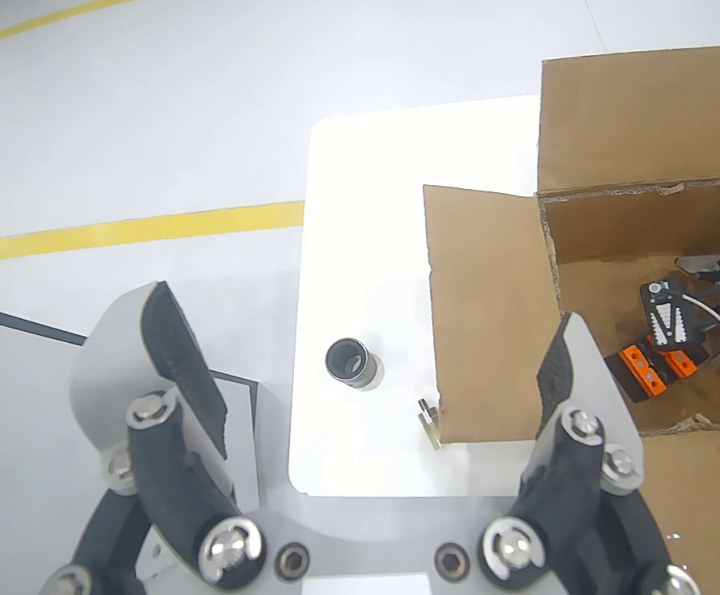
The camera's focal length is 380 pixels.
**Range to the spot at pixel 467,364?
a: 12.0 inches
b: 7.3 inches
c: 2.7 inches
d: 4.4 inches**
a

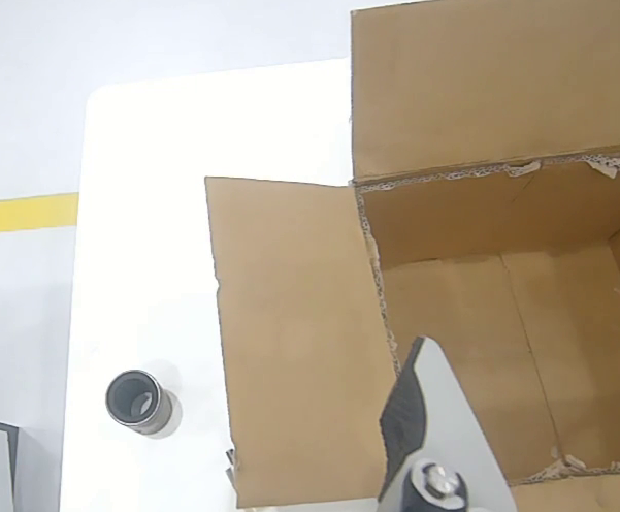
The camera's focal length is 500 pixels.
**Range to the spot at pixel 236,331?
a: 8.1 inches
b: 12.4 inches**
b

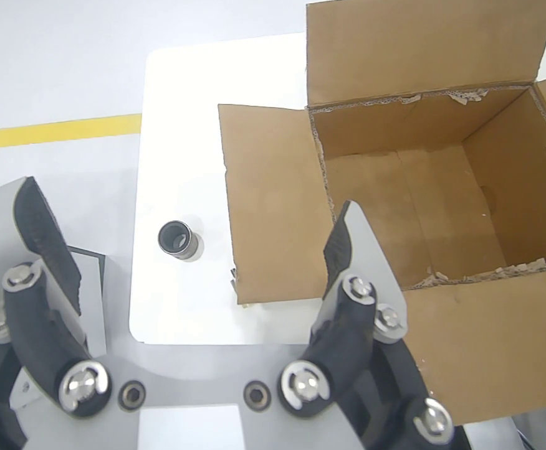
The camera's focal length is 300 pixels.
**Range to the spot at pixel 447,51?
a: 9.9 inches
b: 14.8 inches
c: 4.5 inches
d: 6.7 inches**
b

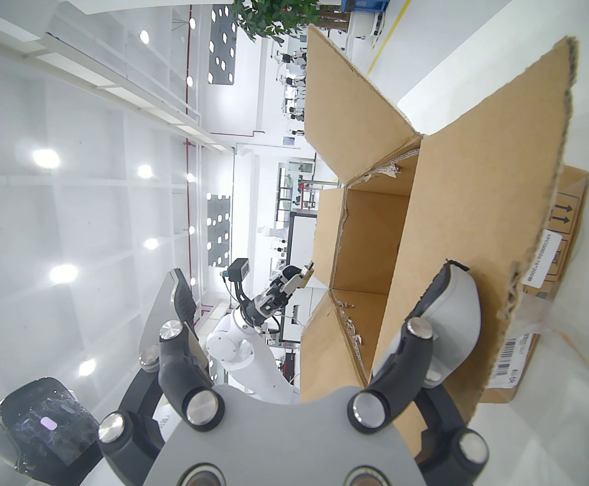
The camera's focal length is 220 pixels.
**Range to the spot at pixel 233,98?
a: 100.5 inches
b: 201.5 inches
c: 404.0 inches
d: 50.1 inches**
b

